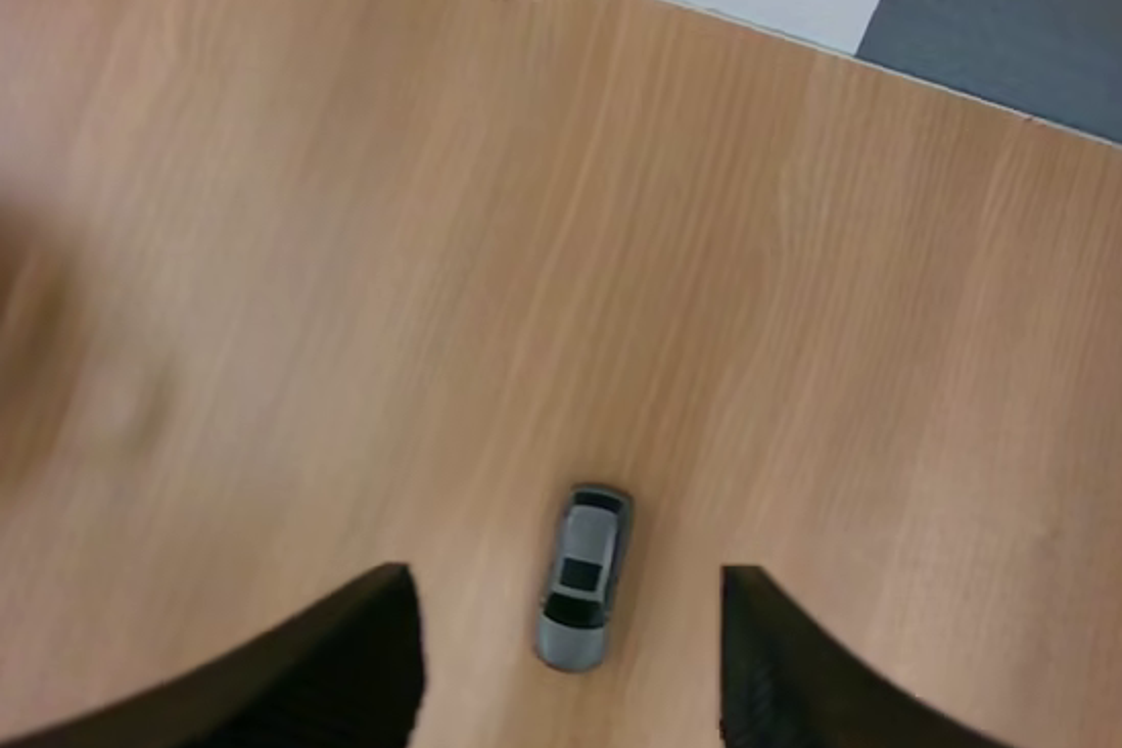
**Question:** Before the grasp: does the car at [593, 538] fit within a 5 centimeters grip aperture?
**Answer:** Yes.

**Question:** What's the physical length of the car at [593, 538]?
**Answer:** 6.7 centimeters.

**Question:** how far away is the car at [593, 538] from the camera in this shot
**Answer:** 28.5 centimeters.

